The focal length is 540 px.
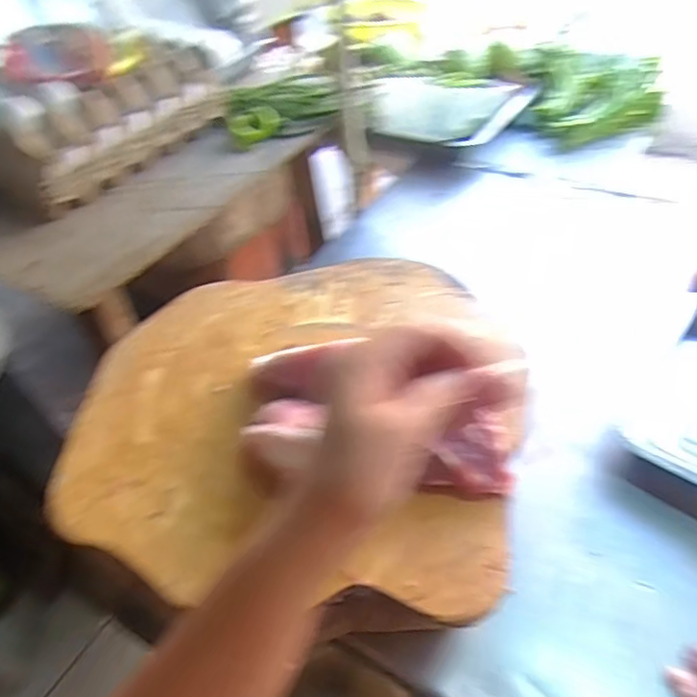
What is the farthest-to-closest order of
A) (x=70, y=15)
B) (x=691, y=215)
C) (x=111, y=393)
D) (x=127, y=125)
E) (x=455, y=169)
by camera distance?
(x=70, y=15)
(x=455, y=169)
(x=691, y=215)
(x=127, y=125)
(x=111, y=393)

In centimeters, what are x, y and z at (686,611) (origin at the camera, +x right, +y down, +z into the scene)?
(27.1, 21.0, 43.3)

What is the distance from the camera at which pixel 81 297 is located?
0.55 metres

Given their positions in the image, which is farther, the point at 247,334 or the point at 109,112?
the point at 109,112

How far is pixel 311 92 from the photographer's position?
2.675ft

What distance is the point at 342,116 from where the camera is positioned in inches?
30.88

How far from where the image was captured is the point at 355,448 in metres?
0.24

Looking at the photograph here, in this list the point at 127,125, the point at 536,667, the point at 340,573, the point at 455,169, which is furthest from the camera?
the point at 455,169

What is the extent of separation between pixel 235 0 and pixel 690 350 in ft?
3.50

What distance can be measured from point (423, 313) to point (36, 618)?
1091 millimetres

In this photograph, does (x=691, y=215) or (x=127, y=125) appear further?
(x=691, y=215)

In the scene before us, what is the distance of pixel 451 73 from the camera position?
1023 mm

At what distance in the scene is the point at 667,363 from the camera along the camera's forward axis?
0.60 m

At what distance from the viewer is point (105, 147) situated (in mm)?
641

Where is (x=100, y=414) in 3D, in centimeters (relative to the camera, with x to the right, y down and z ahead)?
(-22.5, 6.0, 49.0)

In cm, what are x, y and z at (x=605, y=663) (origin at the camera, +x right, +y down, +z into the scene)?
(20.1, 24.7, 42.5)

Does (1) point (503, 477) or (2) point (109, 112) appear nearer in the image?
(1) point (503, 477)

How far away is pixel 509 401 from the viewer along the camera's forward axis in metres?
0.31

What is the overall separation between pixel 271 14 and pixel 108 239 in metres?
0.83

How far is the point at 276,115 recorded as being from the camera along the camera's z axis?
75.7 centimetres

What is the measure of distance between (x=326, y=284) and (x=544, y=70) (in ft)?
2.56

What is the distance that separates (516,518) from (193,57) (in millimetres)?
687

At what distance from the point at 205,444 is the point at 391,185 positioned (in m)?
0.59
